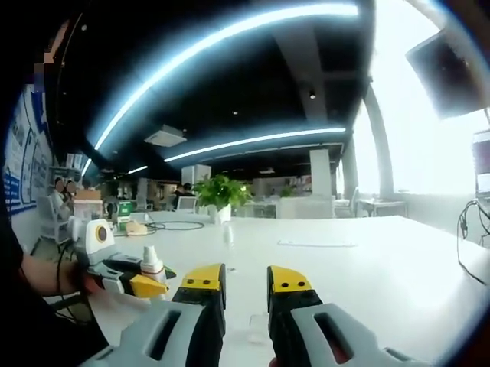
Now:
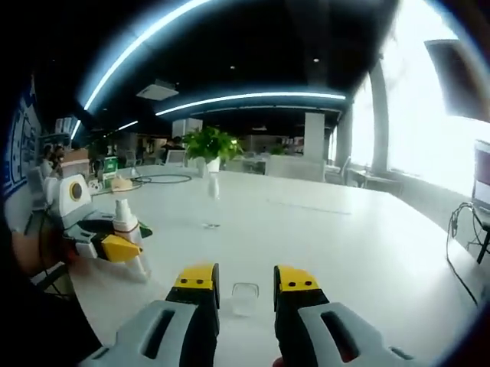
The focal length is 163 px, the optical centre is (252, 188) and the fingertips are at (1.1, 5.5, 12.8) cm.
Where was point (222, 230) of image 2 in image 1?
[238, 273]
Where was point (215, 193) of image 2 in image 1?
[229, 239]
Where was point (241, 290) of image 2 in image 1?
[256, 321]
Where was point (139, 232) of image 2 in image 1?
[164, 274]
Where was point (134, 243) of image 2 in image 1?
[160, 283]
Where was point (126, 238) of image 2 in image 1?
[153, 279]
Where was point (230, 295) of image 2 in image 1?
[247, 326]
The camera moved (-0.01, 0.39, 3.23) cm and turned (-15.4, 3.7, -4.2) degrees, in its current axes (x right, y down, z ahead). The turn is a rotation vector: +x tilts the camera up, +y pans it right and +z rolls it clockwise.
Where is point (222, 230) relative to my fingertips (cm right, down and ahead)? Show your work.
In image 1: (238, 273)
Lens distortion: small
Corrected for the turn = (238, 273) rotated by (15.4, -3.7, 4.2) degrees = (225, 222)
Disparity in y = 222 - 230 = -8 px, too small to triangulate
Depth ≈ 33.6 cm
Right of the camera ≈ -6.3 cm
Down from the camera ≈ 8.9 cm
Offset = (right, down, depth) - fingertips = (-6.3, 8.9, 33.6) - (1.1, 5.5, 12.8) = (-7.4, 3.4, 20.8) cm
Between the fingers? no
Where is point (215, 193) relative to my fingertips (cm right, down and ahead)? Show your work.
In image 1: (229, 239)
Lens distortion: small
Corrected for the turn = (229, 239) rotated by (15.4, -3.7, 4.2) degrees = (217, 192)
Disparity in x = 217 - 215 = 2 px, too small to triangulate
Depth ≈ 33.4 cm
Right of the camera = (x - centre x) × depth / focal length = (215 - 252) × 33.4 / 163 = -7.6 cm
Down from the camera = (y - centre y) × depth / focal length = (193 - 188) × 33.4 / 163 = 1.0 cm
Offset = (right, down, depth) - fingertips = (-7.6, 1.0, 33.4) - (1.1, 5.5, 12.8) = (-8.7, -4.5, 20.6) cm
Between the fingers? no
